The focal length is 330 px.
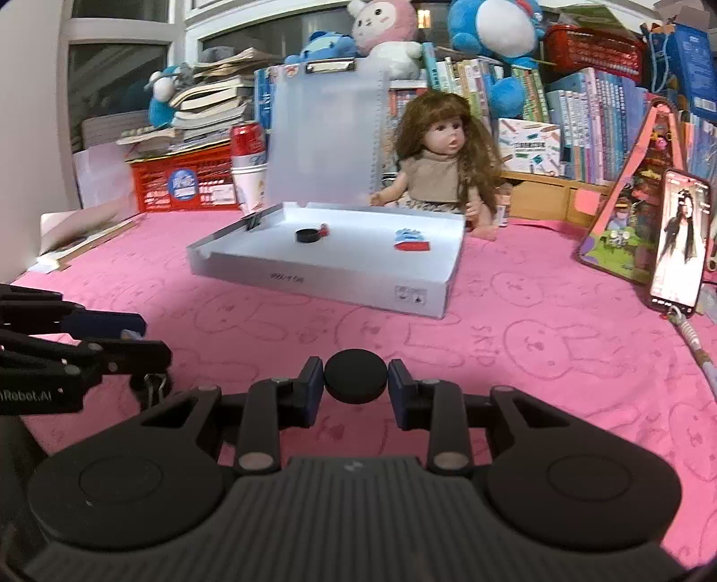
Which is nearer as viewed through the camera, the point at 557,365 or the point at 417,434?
the point at 417,434

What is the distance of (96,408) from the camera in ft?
0.592

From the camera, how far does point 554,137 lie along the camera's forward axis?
0.473 metres

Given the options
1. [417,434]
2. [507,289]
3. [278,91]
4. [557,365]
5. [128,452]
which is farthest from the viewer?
[278,91]

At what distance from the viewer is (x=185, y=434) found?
2.37 inches

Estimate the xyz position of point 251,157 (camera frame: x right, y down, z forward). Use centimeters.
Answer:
(-18.9, -23.4, 55.9)

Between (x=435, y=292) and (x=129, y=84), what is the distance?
971mm

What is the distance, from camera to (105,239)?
0.539 metres

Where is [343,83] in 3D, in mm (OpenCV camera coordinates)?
(-21, -370, 529)

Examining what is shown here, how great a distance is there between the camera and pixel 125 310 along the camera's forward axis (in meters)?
0.301

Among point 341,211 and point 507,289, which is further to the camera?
point 341,211

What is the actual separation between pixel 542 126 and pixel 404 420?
58.7cm

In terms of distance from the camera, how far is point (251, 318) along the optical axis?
0.942 feet

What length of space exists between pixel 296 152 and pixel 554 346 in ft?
1.722

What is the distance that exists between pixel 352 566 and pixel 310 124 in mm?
632

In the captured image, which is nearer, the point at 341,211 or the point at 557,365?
the point at 557,365

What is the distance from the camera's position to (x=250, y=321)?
0.285m

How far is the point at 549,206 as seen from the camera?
0.516 meters

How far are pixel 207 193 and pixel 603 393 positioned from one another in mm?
769

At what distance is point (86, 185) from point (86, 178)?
1.8 cm

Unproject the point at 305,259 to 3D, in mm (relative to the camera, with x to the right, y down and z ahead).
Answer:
(-59, -32, 401)

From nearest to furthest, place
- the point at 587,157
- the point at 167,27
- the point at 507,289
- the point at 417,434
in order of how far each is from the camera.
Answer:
the point at 417,434, the point at 507,289, the point at 587,157, the point at 167,27

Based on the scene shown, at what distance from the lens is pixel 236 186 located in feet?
1.945
